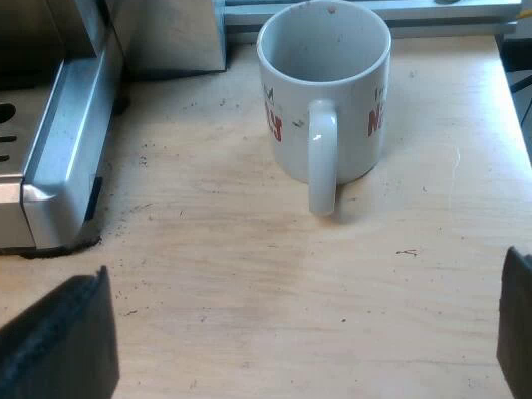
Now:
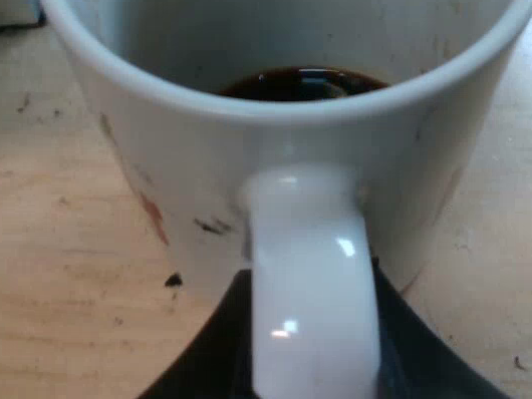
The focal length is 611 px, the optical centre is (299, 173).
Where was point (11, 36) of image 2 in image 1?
[212, 75]
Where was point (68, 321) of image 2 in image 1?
[253, 177]
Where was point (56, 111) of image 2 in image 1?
[237, 105]
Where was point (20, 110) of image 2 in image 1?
[221, 105]
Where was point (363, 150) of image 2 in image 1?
[364, 92]
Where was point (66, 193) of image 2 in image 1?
[246, 136]
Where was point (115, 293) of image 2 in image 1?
[270, 169]
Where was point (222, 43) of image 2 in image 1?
[313, 74]
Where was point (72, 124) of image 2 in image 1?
[244, 110]
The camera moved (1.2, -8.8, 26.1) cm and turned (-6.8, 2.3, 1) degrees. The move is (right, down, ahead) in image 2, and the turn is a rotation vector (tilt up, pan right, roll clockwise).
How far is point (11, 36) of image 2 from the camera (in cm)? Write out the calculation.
Match in image 1: (212, 75)
Lens distortion: small
With the camera's turn undone = (212, 75) rotated by (6.8, -2.3, -1) degrees = (182, 0)
Shift in x = 182 - 11 = 171 px
Pixels from centre = 182 - 299 = -117 px
Depth = (focal length * move right - pixels from centre * move ahead) / shift = (611 * 1.2 - (-117) * 26.1) / 171 = (733.2 - (-3053.7)) / 171 = 3786.9 / 171 = 22.1 cm
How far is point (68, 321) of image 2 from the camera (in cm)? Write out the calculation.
Match in image 1: (253, 177)
Lens distortion: small
With the camera's turn undone = (253, 177) rotated by (6.8, -2.3, -1) degrees = (227, 105)
Shift in y = 105 - 321 = -216 px
Pixels from centre = 105 - 173 = -68 px
Depth = (focal length * move down - pixels from centre * move ahead) / shift = (611 * (-8.8) - (-68) * 26.1) / (-216) = (-5376.8 - (-1774.8)) / (-216) = -3602 / (-216) = 16.7 cm
